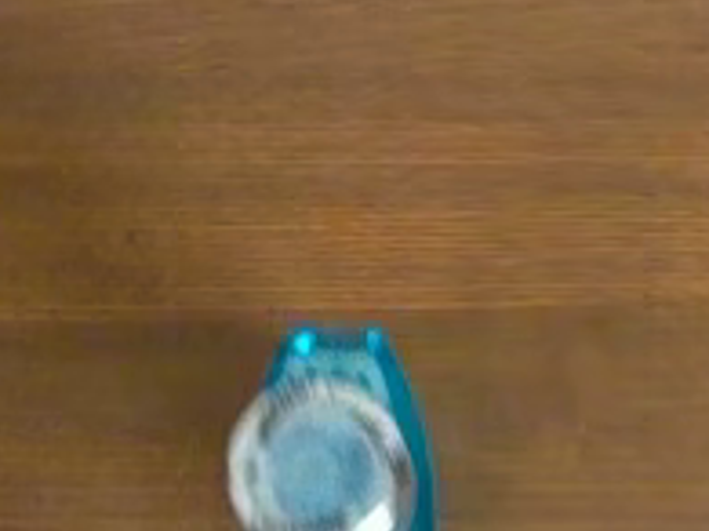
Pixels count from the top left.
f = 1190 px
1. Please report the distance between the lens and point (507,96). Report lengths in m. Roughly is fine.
The camera is 0.41 metres from point (507,96).
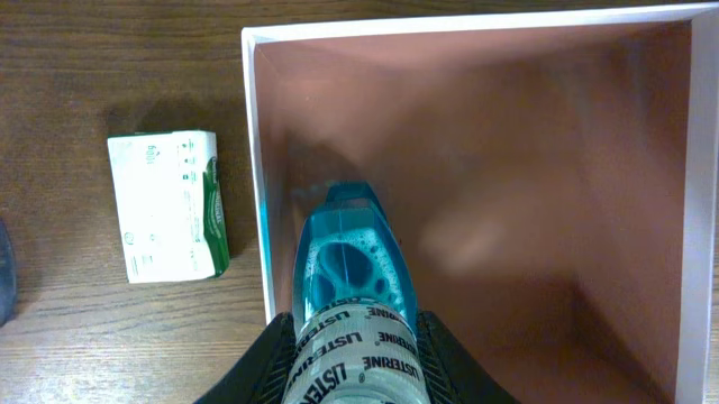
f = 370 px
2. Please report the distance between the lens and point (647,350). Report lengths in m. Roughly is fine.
The camera is 0.19 metres from point (647,350).
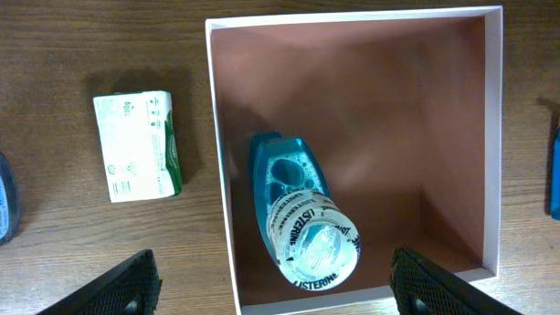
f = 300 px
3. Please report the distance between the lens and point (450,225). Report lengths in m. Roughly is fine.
The camera is 0.27 metres from point (450,225).
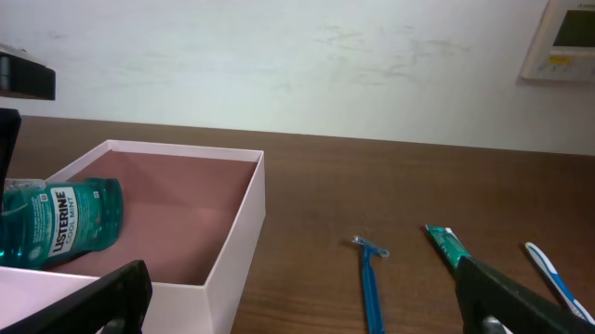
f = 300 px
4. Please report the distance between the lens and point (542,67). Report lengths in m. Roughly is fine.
The camera is 0.52 metres from point (542,67).
